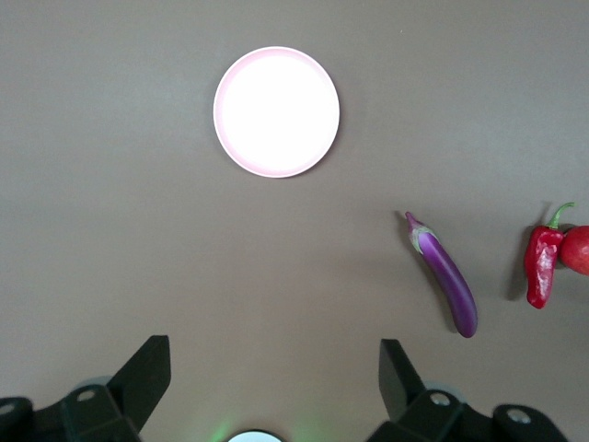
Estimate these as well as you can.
Query: If a detector's box for the red apple landed squarely on the purple eggplant, is the box displaced to the left or right of where it belongs?
Result: Left.
Query: If the gripper drifted off the red chili at pixel [547, 238] and ended up over the purple eggplant, which way did it drift, left or right?
Result: Left.
Query: Could the gripper sweep through the whole left half of the photo and hit the red apple?
Result: No.
